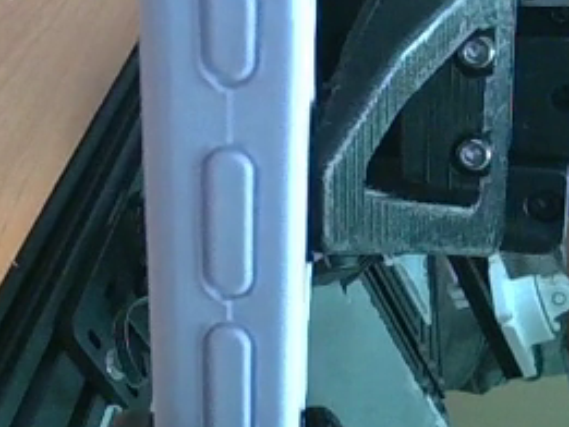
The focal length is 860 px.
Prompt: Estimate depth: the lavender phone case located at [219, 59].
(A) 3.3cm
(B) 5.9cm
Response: (B)

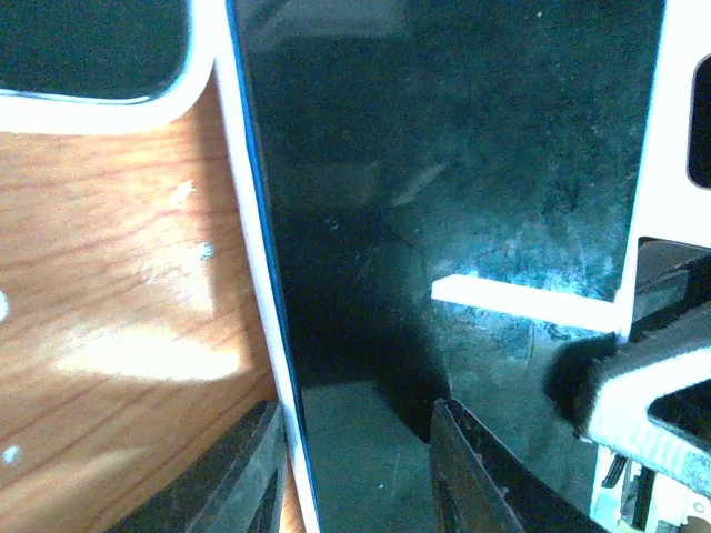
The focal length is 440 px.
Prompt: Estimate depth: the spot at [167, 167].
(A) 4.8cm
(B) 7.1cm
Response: (B)

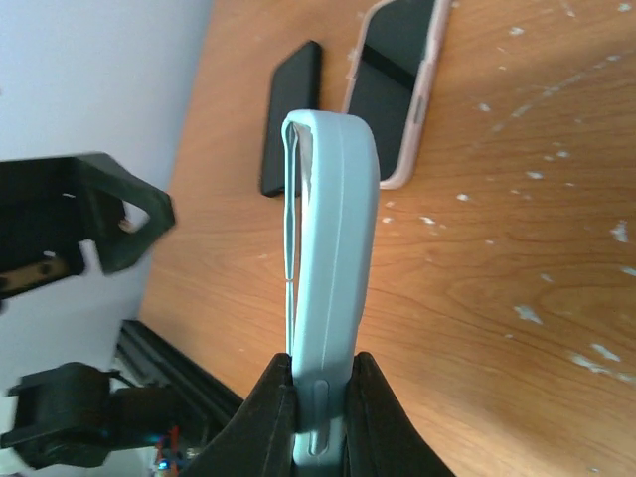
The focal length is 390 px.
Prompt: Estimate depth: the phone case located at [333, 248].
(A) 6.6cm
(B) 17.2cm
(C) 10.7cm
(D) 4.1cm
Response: (A)

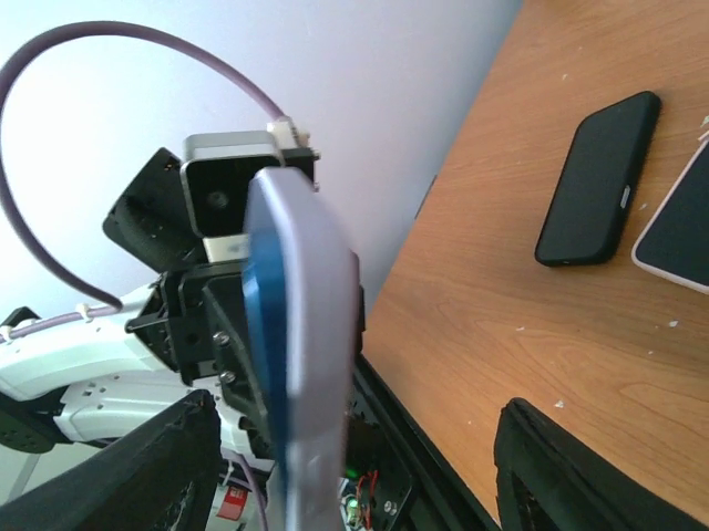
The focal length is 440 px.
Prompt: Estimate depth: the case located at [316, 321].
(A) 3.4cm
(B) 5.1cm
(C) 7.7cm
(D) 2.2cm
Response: (C)

